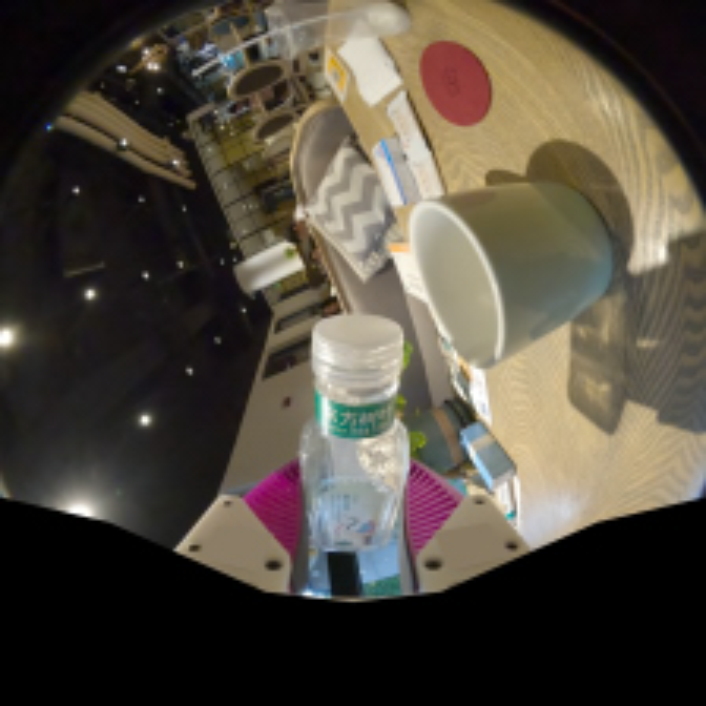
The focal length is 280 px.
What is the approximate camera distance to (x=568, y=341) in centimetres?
15.9

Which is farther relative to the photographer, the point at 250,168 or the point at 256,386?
the point at 250,168

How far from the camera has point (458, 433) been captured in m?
0.447

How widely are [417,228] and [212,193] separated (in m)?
6.457

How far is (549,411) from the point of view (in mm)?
210

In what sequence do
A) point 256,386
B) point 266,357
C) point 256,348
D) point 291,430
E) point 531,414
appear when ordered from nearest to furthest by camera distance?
point 531,414, point 291,430, point 256,386, point 266,357, point 256,348

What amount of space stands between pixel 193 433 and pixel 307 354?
1989mm

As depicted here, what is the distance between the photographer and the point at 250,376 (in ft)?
13.575

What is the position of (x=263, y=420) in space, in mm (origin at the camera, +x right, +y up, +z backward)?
(-968, -735, -2788)

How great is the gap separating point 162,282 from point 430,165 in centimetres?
398.2

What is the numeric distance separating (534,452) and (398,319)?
1.181 m

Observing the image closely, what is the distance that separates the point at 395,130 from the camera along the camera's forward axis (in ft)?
0.816

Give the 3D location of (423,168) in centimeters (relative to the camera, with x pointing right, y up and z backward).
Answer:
(7.7, 20.0, -24.4)

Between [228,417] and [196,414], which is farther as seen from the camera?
[228,417]

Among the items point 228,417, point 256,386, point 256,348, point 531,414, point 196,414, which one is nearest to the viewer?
point 531,414

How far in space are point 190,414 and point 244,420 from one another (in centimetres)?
68.9

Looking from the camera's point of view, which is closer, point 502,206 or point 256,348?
point 502,206

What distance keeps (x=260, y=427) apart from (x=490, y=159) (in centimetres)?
290.8

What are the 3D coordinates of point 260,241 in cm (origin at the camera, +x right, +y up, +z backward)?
(-207.5, 246.8, -553.7)

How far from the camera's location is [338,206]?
1001 mm

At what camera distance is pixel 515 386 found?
270 millimetres

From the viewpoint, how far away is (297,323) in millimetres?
5560

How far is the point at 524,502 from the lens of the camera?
31.0 cm
